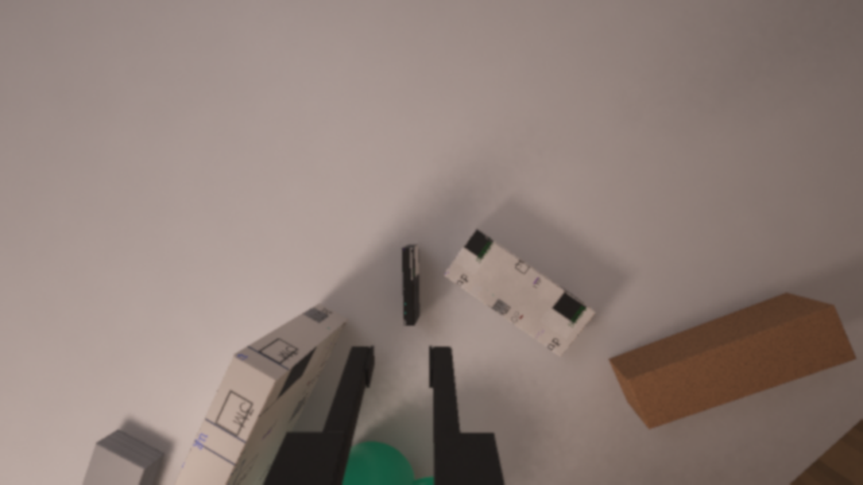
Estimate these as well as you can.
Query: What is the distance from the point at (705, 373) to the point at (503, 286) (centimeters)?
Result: around 15 cm
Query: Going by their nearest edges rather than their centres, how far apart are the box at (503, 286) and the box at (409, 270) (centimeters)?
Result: around 2 cm
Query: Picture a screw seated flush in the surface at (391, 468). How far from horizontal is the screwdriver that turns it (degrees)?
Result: around 7°
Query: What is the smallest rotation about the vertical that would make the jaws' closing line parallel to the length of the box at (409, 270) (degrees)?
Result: around 88°
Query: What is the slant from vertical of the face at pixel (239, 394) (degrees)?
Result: around 90°
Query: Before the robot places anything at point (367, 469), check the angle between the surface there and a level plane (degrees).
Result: around 86°
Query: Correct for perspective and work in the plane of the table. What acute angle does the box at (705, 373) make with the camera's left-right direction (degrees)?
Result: around 25°
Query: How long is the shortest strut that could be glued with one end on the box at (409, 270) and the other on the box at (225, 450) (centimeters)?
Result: around 6 cm
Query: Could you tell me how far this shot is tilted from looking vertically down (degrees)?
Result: around 8°
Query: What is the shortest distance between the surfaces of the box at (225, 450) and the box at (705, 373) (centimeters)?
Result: around 22 cm
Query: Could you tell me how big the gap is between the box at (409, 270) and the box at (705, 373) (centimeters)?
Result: around 16 cm
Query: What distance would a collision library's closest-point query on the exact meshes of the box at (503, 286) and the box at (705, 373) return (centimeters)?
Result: around 4 cm
